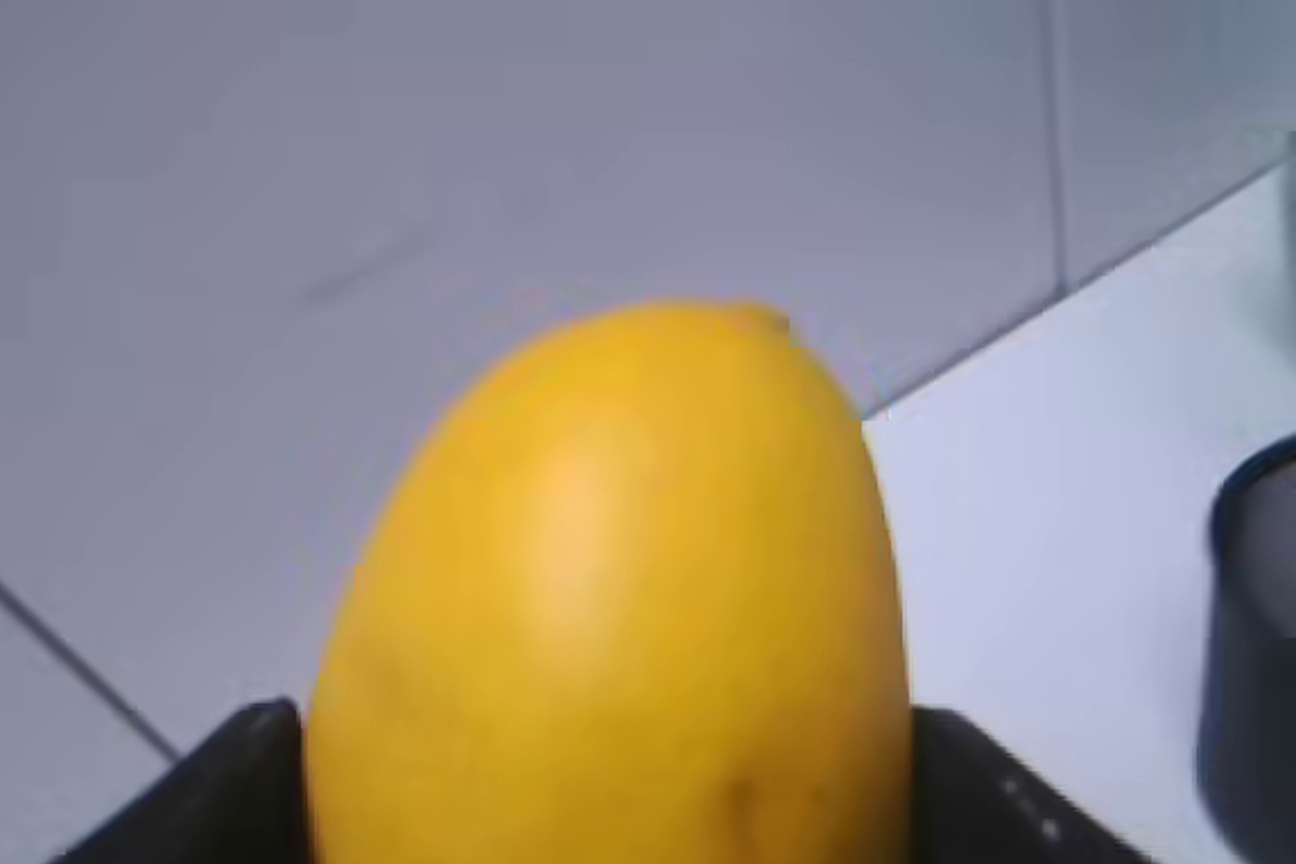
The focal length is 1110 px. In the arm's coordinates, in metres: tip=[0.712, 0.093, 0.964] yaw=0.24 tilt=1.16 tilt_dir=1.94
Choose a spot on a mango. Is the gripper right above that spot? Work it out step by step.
Mango: at (607, 711)
Spot straight below the gripper: (597, 818)
Offset right in the picture ≈ 0.011 m
Offset up in the picture ≈ -0.012 m (measured in the arm's xy plane; from this camera angle, the point appears above the landing spot)
Picture right, in the arm's axes = (cos(yaw), sin(yaw)) = (cos(0.24), sin(0.24)) = (0.971, 0.238)
Picture up, in the arm's axes = (-sin(yaw), cos(yaw)) = (-0.238, 0.971)
Move = offset right × picture right + offset up × picture up = 0.011 × (0.971, 0.238) + (-0.012) × (-0.238, 0.971) = (0.014, -0.009) m
Target = tip + move = (0.712, 0.093) + (0.014, -0.009) = (0.726, 0.084) m
Length of the move = √(0.014² + (-0.009)²) = 0.017 m
Lined up (within 0.02 m)? 0.017 < 0.02, so yes
